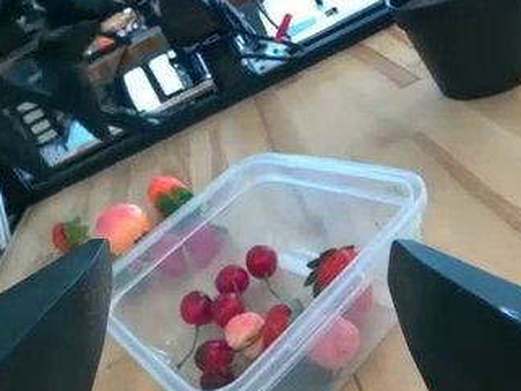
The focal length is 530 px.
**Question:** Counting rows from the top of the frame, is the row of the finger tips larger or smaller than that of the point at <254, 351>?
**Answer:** smaller

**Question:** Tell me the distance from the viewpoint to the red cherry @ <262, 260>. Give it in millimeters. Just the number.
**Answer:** 375

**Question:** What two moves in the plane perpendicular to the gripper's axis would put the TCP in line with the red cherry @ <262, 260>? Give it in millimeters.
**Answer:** 21 right / 133 down

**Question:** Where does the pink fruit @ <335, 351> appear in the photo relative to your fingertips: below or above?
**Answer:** below

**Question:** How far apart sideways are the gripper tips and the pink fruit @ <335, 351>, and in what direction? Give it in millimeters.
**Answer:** 48 right

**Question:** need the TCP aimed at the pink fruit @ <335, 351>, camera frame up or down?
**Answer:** down

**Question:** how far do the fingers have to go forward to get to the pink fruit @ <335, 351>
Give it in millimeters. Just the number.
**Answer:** 119

